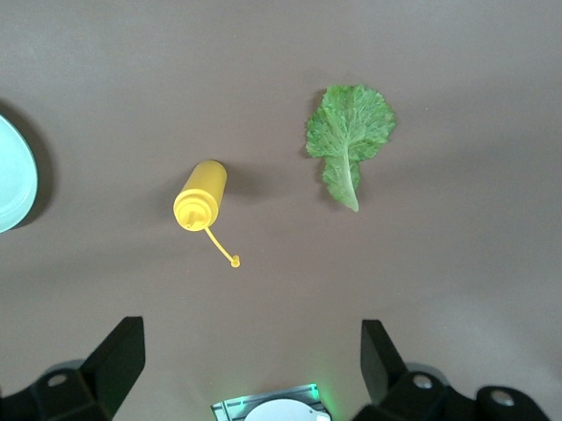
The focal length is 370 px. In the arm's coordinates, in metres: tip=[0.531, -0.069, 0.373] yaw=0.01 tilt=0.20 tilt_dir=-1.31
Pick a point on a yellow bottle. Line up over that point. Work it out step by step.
Yellow bottle: pixel (198, 200)
Where the gripper would land: (255, 154)
Gap right in the image ≈ -0.060 m
Gap up in the image ≈ -0.018 m
Image right, in the arm's axes = (cos(yaw), sin(yaw)) = (cos(0.01), sin(0.01)) = (1.000, 0.010)
Image up, in the arm's axes = (-sin(yaw), cos(yaw)) = (-0.010, 1.000)
Move = gap right × image right + gap up × image up = -0.060 × (1.000, 0.010) + (-0.018) × (-0.010, 1.000) = (-0.060, -0.019) m
Goal = tip + move = (0.531, -0.069) + (-0.060, -0.019) = (0.471, -0.088) m
Length of the move = √((-0.060)² + (-0.019)²) = 0.063 m
Already lined up (within 0.02 m)? 0.063 ≥ 0.02, so no
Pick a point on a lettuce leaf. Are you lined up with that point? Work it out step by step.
Lettuce leaf: pixel (353, 120)
Where the gripper would land: (255, 154)
Gap right in the image ≈ 0.131 m
Gap up in the image ≈ 0.047 m
Image right, in the arm's axes = (cos(yaw), sin(yaw)) = (cos(0.01), sin(0.01)) = (1.000, 0.010)
Image up, in the arm's axes = (-sin(yaw), cos(yaw)) = (-0.010, 1.000)
Move = gap right × image right + gap up × image up = 0.131 × (1.000, 0.010) + 0.047 × (-0.010, 1.000) = (0.131, 0.048) m
Goal = tip + move = (0.531, -0.069) + (0.131, 0.048) = (0.662, -0.021) m
Length of the move = √(0.131² + 0.048²) = 0.140 m
Lined up (within 0.02 m)? 0.140 ≥ 0.02, so no
